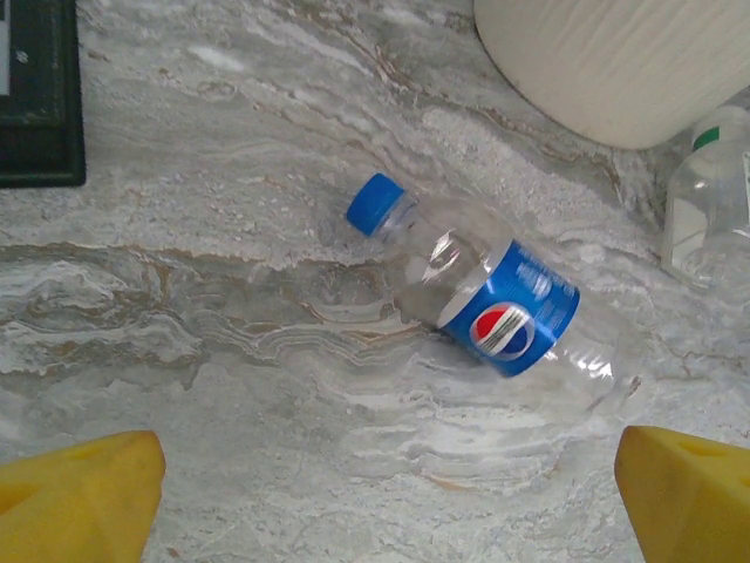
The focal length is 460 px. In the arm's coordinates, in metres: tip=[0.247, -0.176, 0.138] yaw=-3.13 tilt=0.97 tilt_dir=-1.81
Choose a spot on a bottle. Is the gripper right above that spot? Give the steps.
Bottle: pixel (537, 327)
Spot straight below the gripper: (291, 490)
Offset right in the picture ≈ 0.093 m
Offset up in the picture ≈ 0.065 m
Picture right, in the arm's axes = (cos(yaw), sin(yaw)) = (cos(-3.13), sin(-3.13)) = (-1.000, -0.012)
Picture up, in the arm's axes = (-sin(yaw), cos(yaw)) = (0.012, -1.000)
Move = offset right × picture right + offset up × picture up = 0.093 × (-1.000, -0.012) + 0.065 × (0.012, -1.000) = (-0.092, -0.066) m
Goal = tip + move = (0.247, -0.176) + (-0.092, -0.066) = (0.155, -0.242) m
Length of the move = √((-0.092)² + (-0.066)²) = 0.113 m
Lined up (within 0.02 m)? 0.113 ≥ 0.02, so no
